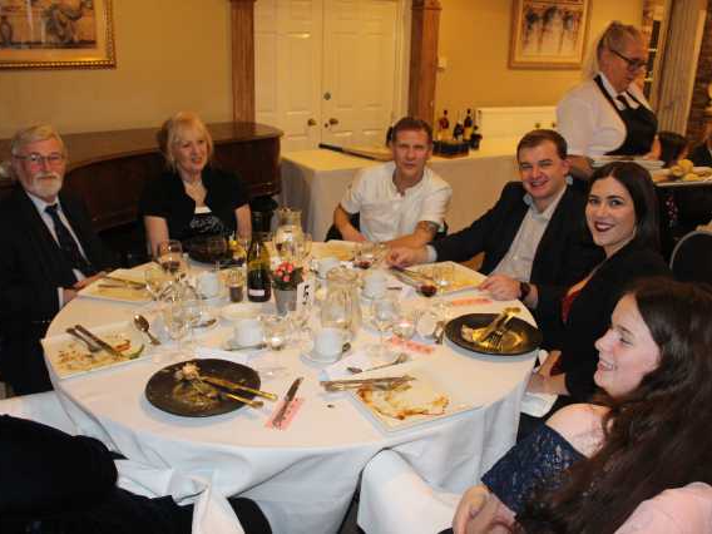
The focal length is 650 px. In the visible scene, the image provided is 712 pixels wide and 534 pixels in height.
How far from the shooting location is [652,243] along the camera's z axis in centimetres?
218

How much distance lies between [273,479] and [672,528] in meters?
0.90

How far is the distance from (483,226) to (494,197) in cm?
257

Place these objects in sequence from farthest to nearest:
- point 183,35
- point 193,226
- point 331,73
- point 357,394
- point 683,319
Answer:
point 331,73
point 183,35
point 193,226
point 357,394
point 683,319

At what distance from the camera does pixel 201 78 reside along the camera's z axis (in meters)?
5.60

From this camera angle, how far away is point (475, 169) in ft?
17.3

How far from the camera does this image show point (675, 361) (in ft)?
3.89

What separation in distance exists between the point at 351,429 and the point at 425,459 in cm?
22

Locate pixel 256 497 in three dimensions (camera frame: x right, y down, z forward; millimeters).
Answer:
(-256, 592, 1672)

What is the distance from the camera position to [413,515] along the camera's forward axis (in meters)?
1.49

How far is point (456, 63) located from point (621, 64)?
3.96 m

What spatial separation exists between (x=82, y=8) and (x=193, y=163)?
243 cm

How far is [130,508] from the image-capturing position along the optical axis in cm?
146

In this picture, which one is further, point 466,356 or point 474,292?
point 474,292

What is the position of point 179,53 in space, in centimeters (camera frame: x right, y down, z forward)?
(-147, -179, 543)

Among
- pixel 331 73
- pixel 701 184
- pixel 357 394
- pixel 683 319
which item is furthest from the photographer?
pixel 331 73

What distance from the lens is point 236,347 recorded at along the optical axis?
195 centimetres

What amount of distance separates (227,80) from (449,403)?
4.75m

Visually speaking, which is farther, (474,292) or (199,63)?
(199,63)

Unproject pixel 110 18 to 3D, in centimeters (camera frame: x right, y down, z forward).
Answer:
(-187, -190, 494)

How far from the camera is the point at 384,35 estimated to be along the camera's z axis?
269 inches

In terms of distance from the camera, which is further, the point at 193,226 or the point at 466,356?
the point at 193,226

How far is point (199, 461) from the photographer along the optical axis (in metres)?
1.54
